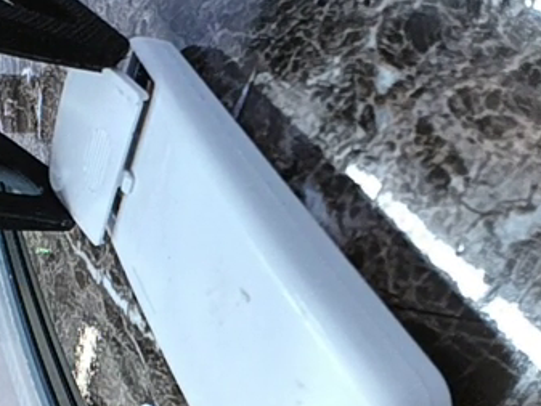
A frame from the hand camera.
Query: need distance the surface at (517, 215) to the surface at (185, 405)
Result: 11.9 centimetres
Query: Distance from camera: which is greater, the surface at (257, 257) or the surface at (68, 153)?
Result: the surface at (68, 153)
Query: What's the 3D distance the surface at (435, 150) to the surface at (257, 257)?
Result: 3.5 centimetres
Query: Depth to the surface at (450, 204), please.
Result: 8.6 centimetres
Query: Depth reading at the surface at (299, 273)?
Result: 8.9 centimetres
Query: What distance is the surface at (435, 150) from the camera at?
Result: 8.8 centimetres
